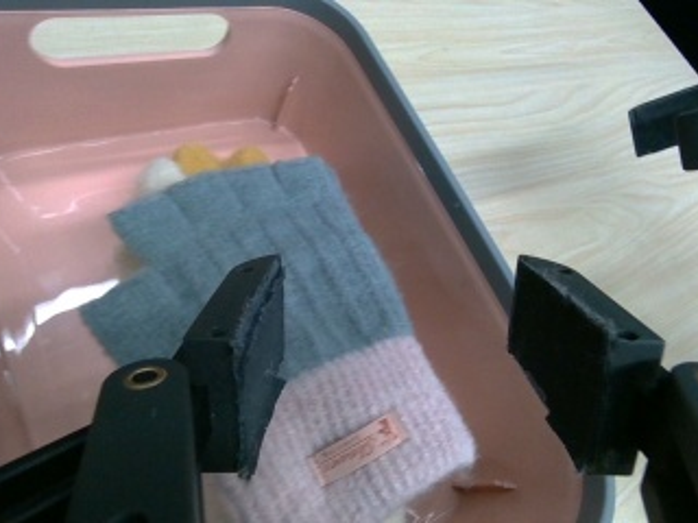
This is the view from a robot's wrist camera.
Q1. How far back from the lens is point 360,495, in cm?
A1. Roughly 14.2cm.

Q2. How far back from the lens is point 463,395, in cm?
A2. Roughly 23.3cm.

Q3. How far back from the lens is point 315,225, in cm?
A3. Roughly 19.7cm.

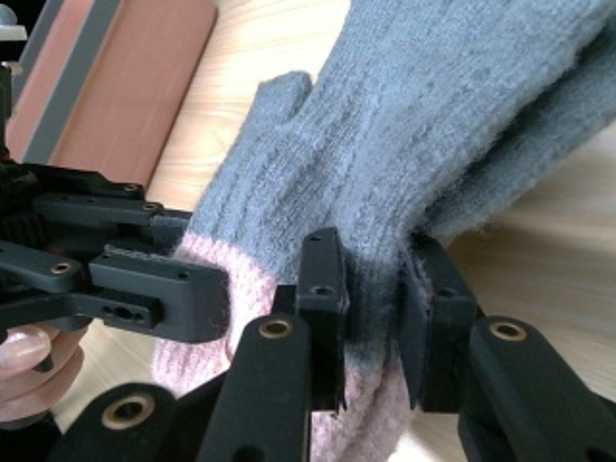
Q4. How far back from the lens is point 316,93, in cm?
A4. Roughly 12.6cm.

Q5. How far back from the lens is point 586,193, in cm?
A5. Roughly 13.5cm.

Q6. How far back from the lens is point 409,43, in cm?
A6. Roughly 10.2cm.

